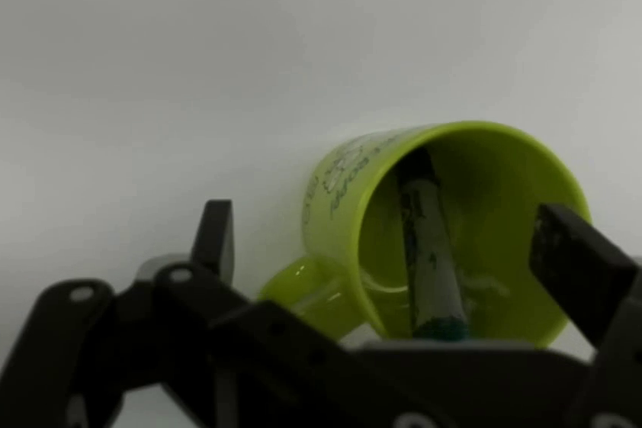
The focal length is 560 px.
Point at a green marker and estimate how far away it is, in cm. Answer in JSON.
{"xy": [439, 320], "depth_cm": 17.4}
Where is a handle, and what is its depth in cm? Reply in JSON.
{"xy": [313, 304], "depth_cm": 19.8}
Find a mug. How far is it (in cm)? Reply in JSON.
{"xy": [503, 175], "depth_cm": 22.0}
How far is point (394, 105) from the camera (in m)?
0.280
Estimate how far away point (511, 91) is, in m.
0.288
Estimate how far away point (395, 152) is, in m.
0.184
